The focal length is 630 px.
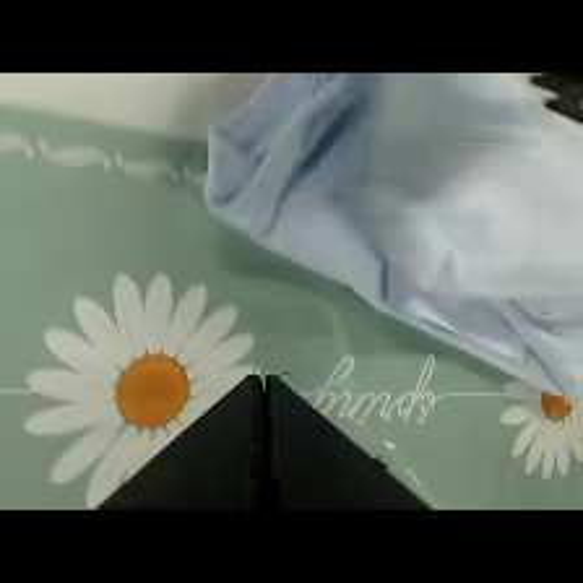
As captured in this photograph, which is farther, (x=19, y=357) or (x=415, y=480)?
(x=415, y=480)

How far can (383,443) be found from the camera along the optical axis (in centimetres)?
38.4

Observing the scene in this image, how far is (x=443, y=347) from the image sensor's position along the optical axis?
0.406 m

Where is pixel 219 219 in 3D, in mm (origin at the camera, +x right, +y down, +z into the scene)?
(-27, -43, 326)

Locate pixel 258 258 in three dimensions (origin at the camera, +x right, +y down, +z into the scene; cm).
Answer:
(-0.7, -2.3, 33.8)

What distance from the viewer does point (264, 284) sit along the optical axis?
340 millimetres

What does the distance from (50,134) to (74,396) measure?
0.122 m

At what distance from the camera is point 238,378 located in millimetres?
333

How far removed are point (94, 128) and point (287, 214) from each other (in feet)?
0.355

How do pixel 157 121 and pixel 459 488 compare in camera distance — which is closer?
pixel 157 121

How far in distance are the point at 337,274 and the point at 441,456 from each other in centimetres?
14.6

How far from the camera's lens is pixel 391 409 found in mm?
386

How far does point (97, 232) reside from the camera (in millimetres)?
296

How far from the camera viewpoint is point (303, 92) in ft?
1.092

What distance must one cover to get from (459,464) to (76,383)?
26.0 cm

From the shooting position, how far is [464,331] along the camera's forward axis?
414mm

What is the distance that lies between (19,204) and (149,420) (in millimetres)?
118

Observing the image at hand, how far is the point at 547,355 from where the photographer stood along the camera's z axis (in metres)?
0.455

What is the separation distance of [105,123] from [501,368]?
304 mm

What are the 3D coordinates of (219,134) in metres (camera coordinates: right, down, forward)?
(-0.027, -0.087, 0.324)
